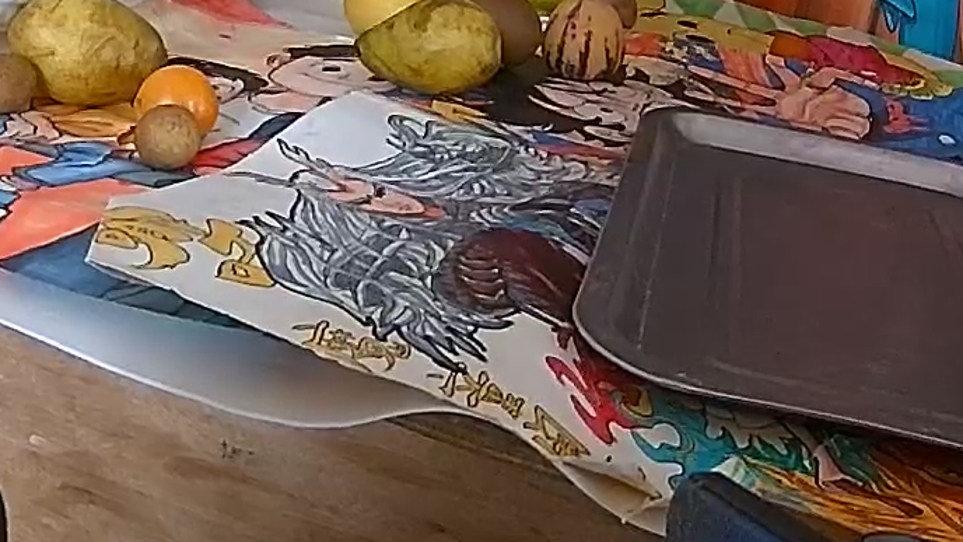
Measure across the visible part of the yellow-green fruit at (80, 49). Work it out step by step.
Actual size: about 5.0 cm
Opposite edges: (45, 87), (121, 5)
Size in the image = sqrt((121 - 45)^2 + (87 - 5)^2) = 112 px
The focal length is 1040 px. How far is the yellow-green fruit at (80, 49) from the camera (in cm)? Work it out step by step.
Distance = focal length * actual size / size in the image = 1040 * 5.0 / 112 = 46.4 cm
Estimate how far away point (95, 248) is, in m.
0.292
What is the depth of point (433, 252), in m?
0.339
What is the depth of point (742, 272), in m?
0.369
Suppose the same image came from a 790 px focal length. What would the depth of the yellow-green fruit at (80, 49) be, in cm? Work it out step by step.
Distance = focal length * actual size / size in the image = 790 * 5.0 / 112 = 35.3 cm
